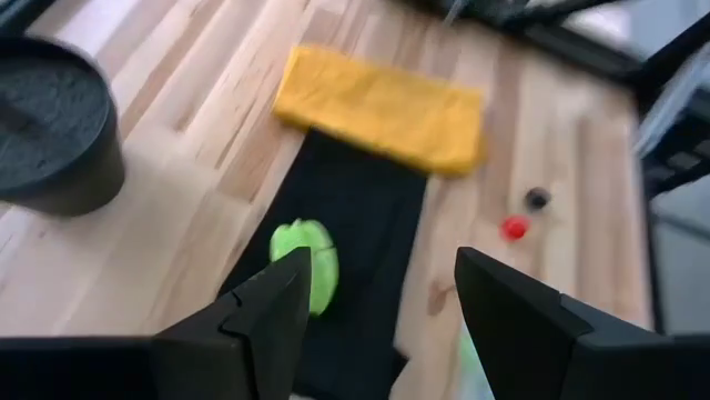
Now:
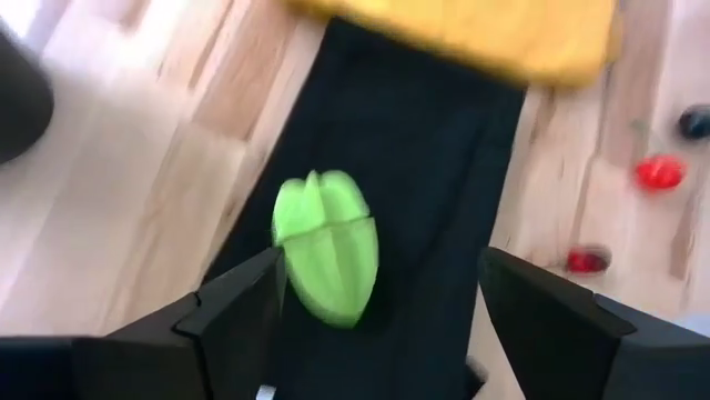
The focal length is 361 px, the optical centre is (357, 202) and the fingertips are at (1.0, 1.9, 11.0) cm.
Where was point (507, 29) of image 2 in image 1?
[418, 139]
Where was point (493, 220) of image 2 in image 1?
[410, 254]
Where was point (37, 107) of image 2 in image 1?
[116, 177]
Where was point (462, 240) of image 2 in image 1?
[393, 263]
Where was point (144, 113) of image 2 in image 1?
[184, 184]
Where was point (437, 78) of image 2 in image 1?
[374, 167]
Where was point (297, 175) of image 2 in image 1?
[287, 221]
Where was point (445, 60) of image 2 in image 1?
[379, 157]
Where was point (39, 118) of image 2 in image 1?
[119, 185]
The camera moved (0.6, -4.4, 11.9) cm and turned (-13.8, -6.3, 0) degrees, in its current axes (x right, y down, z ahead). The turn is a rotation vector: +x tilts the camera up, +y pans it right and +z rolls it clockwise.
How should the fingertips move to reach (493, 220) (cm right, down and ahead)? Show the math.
Match in image 1: (410, 254)
Lens distortion: small
Corrected for the turn = (410, 254) rotated by (13.8, 6.3, 0) degrees = (451, 167)
Parallax in y = 167 - 220 = -53 px
Pixels from centre = 167 - 202 = -35 px
Depth = (focal length * move down - pixels from centre * move ahead) / parallax = (361 * (-4.4) - (-35) * 11.9) / (-53) = (-1588.4 - (-416.5)) / (-53) = -1171.9 / (-53) = 22.1 cm
Right of the camera = (x - centre x) * depth / focal length = (493 - 357) * 22.1 / 361 = 8.3 cm
Down from the camera = (y - centre y) * depth / focal length = (220 - 202) * 22.1 / 361 = 1.1 cm
Offset = (right, down, depth) - fingertips = (8.3, 1.1, 22.1) - (1.0, 1.9, 11.0) = (7.3, -0.8, 11.1) cm
If I closed now, would that point be between the fingertips? no
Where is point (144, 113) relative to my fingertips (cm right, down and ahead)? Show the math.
Match in image 1: (184, 184)
Lens distortion: small
Corrected for the turn = (184, 184) rotated by (13.8, 6.3, 0) degrees = (225, 97)
Parallax in x = 225 - 144 = 81 px
Pixels from centre = 225 - 357 = -132 px
Depth = (focal length * move right - pixels from centre * move ahead) / parallax = (361 * 0.6 - (-132) * 11.9) / 81 = (216.6 - (-1570.8)) / 81 = 1787.4 / 81 = 22.1 cm
Right of the camera ≈ -13.2 cm
Down from the camera ≈ -5.5 cm
Offset = (right, down, depth) - fingertips = (-13.2, -5.5, 22.1) - (1.0, 1.9, 11.0) = (-14.2, -7.4, 11.1) cm
If I closed now, would that point be between the fingertips? no
